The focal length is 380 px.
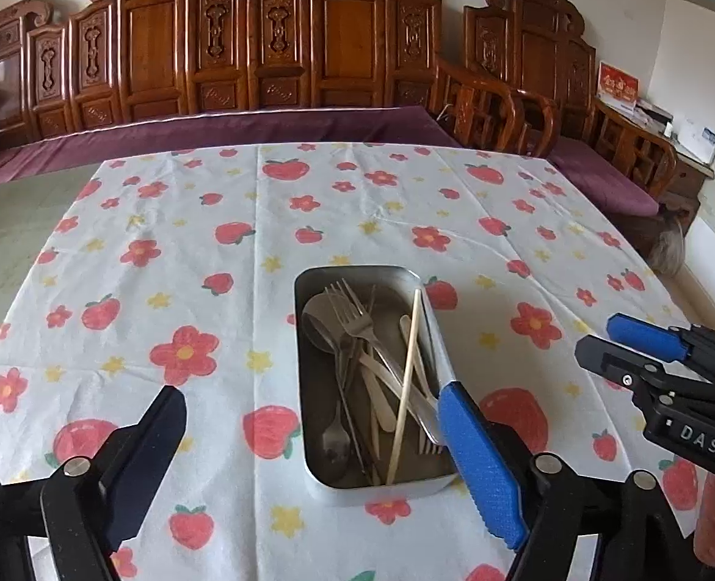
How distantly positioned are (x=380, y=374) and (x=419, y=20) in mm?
1344

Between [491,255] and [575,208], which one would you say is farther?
[575,208]

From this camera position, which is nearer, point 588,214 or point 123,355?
point 123,355

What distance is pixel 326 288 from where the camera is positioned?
0.362m

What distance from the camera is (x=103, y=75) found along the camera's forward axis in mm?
976

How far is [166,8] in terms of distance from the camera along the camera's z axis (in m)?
0.913

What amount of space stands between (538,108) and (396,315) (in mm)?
992

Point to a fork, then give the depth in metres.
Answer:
(355, 313), 0.352 metres

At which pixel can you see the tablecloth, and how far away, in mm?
(190, 252), 437 mm

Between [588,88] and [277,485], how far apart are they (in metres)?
1.893

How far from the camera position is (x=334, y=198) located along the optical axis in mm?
557

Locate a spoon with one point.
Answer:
(316, 327)

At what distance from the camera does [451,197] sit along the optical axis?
0.599m

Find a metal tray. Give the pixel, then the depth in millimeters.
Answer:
(355, 271), 367 millimeters

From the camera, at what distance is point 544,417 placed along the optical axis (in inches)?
12.73

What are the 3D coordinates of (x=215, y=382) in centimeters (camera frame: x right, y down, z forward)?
(-12.6, 8.3, 31.5)

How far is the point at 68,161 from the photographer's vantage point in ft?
2.791

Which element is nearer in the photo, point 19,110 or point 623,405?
point 623,405

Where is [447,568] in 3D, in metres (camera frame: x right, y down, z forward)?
(0.075, 0.207, 0.220)

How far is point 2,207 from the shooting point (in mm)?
486

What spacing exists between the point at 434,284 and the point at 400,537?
0.936 ft
